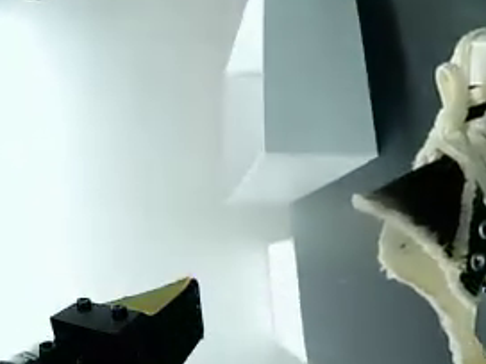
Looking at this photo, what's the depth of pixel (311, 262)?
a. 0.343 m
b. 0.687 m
b
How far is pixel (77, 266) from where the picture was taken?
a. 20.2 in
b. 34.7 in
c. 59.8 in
c
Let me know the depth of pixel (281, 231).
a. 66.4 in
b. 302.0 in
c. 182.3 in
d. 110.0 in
a
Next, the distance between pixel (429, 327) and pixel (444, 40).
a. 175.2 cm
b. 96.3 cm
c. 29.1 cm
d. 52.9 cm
c
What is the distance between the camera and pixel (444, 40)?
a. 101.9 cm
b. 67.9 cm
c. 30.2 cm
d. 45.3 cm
c
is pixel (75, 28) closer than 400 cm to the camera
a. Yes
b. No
a
